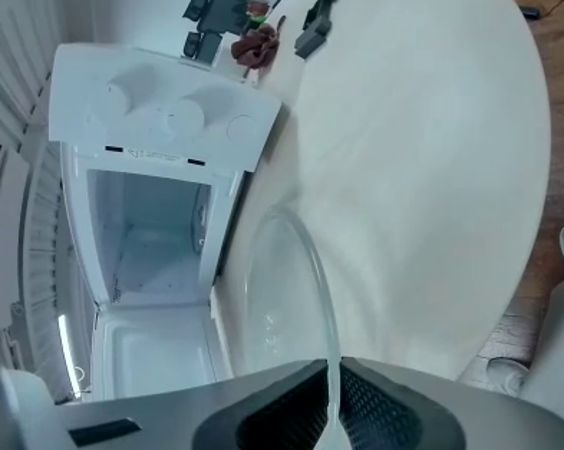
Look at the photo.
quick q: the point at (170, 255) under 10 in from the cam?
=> nope
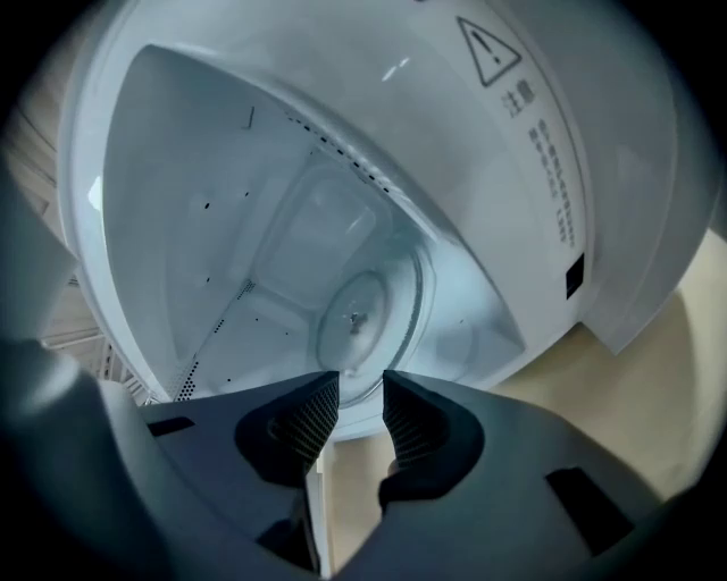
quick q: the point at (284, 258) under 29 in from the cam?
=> yep
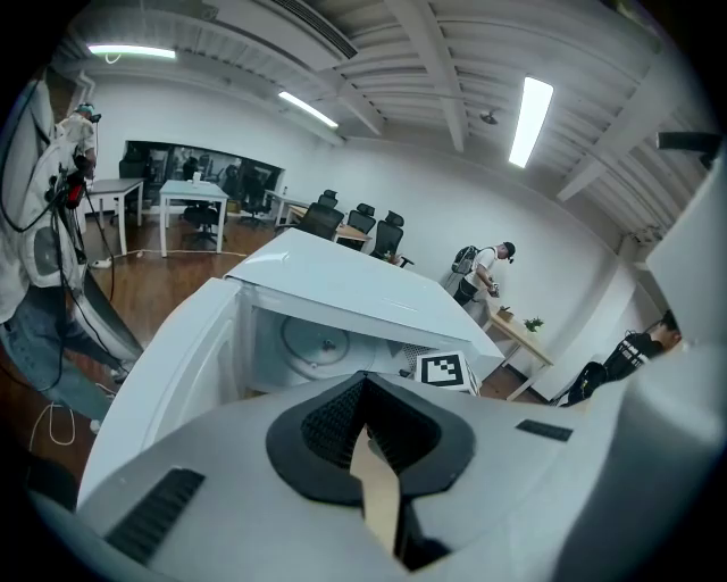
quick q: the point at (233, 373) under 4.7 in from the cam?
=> nope
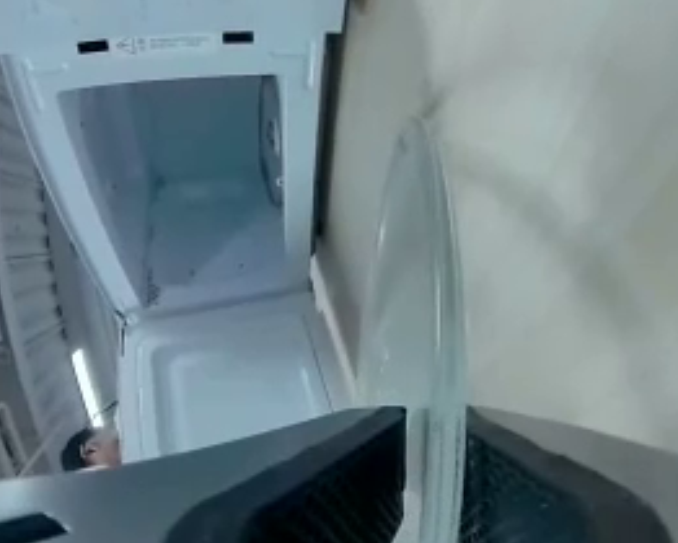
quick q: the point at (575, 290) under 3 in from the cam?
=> nope
